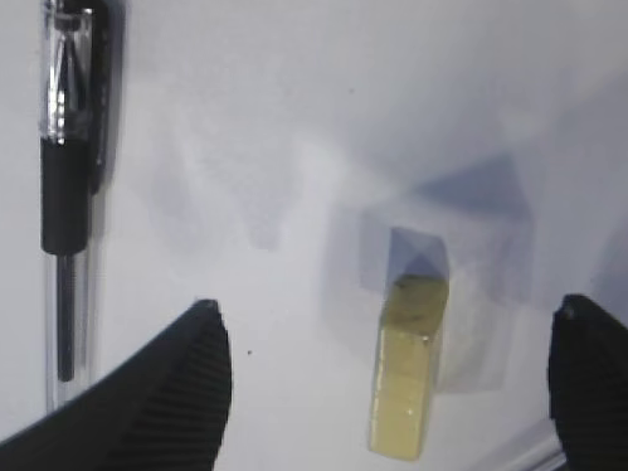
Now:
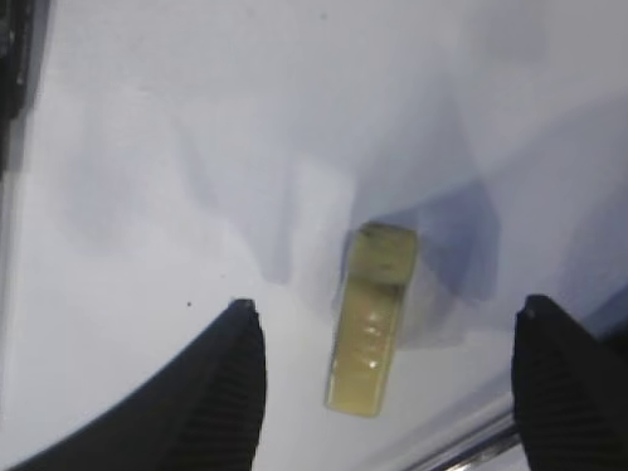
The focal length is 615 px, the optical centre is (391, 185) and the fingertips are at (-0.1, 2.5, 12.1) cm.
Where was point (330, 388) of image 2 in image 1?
[372, 433]
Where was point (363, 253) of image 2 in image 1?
[396, 306]
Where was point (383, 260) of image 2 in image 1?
[415, 311]
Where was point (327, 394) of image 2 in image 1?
[370, 439]
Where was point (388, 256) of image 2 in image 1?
[419, 306]
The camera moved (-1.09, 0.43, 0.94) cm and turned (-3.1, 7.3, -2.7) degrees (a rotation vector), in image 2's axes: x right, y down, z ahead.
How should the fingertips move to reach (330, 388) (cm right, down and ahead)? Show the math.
In image 1: (372, 433)
Lens distortion: small
With the camera's turn undone = (372, 433) rotated by (3.1, -7.3, 2.7) degrees = (283, 395)
Disparity in x = 283 − 330 = -47 px
Pixels from centre = 283 − 391 = -108 px
Depth = (focal length × move right − pixels from centre × move ahead) ÷ disparity = (615 × (-1.09) − (-108) × 0.94) ÷ (-47) = (-670.35 − (-101.52)) ÷ (-47) = -568.83 ÷ (-47) = 12.1 cm
Right of the camera = (x − centre x) × depth ÷ focal length = (330 − 391) × 12.1 ÷ 615 = -1.2 cm
Down from the camera = (y − centre y) × depth ÷ focal length = (388 − 185) × 12.1 ÷ 615 = 4.0 cm
From the fingertips = (right, down, depth) − fingertips = (-1.2, 4.0, 12.1) − (-0.1, 2.5, 12.1) = (-1.1, 1.5, 0.0) cm
Between the fingers? maybe
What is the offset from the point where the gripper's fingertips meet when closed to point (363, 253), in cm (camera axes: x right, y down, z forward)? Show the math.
In image 1: (396, 306)
Lens distortion: small
With the camera's turn undone = (396, 306) rotated by (3.1, -7.3, 2.7) degrees = (313, 271)
Disparity in x = 313 − 363 = -50 px
Pixels from centre = 313 − 391 = -78 px
Depth = (focal length × move right − pixels from centre × move ahead) ÷ disparity = (615 × (-1.09) − (-78) × 0.94) ÷ (-50) = (-670.35 − (-73.32)) ÷ (-50) = -597.03 ÷ (-50) = 11.9 cm
Right of the camera = (x − centre x) × depth ÷ focal length = (363 − 391) × 11.9 ÷ 615 = -0.5 cm
Down from the camera = (y − centre y) × depth ÷ focal length = (253 − 185) × 11.9 ÷ 615 = 1.3 cm
From the fingertips = (right, down, depth) − fingertips = (-0.5, 1.3, 11.9) − (-0.1, 2.5, 12.1) = (-0.4, -1.2, -0.2) cm
Between the fingers? maybe
